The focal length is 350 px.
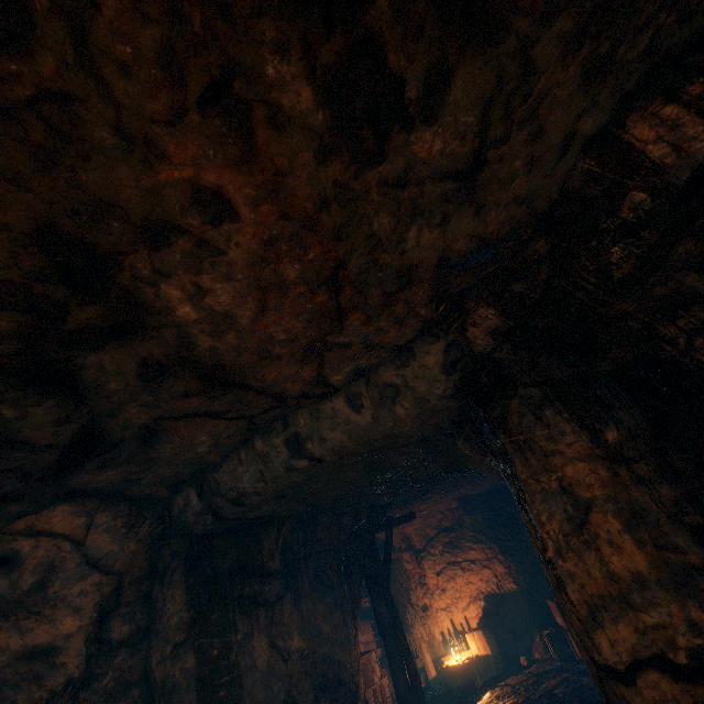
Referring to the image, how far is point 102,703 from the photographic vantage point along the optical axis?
200 inches

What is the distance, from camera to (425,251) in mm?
3398

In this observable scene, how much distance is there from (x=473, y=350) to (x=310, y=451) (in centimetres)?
280

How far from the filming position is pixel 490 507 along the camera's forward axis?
481 inches

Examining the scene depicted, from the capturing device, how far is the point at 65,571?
4.96 m

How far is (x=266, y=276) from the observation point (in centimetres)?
317

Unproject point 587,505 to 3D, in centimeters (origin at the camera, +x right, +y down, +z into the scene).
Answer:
(210, 137, 313)

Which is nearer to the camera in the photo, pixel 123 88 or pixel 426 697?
pixel 123 88

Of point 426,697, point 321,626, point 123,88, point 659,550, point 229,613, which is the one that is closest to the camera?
point 123,88

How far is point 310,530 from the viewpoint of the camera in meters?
7.88

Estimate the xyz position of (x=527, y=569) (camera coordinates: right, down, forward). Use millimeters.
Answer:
(5510, 6823, 11055)

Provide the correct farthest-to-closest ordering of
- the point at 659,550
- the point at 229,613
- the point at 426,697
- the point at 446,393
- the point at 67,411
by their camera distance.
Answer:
the point at 426,697 → the point at 229,613 → the point at 446,393 → the point at 67,411 → the point at 659,550

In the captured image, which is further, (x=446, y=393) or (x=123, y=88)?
(x=446, y=393)

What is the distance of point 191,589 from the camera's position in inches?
225

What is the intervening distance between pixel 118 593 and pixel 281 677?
10.0 feet

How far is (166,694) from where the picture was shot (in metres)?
5.09

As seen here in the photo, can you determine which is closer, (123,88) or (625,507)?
(123,88)

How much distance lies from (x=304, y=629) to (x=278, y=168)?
7.90 metres

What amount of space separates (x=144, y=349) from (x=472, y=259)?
135 inches

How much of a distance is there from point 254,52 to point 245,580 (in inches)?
290

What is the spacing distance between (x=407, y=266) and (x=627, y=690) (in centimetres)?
396

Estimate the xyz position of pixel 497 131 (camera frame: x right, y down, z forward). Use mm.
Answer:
(1093, -1655, 2641)

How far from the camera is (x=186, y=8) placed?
172cm
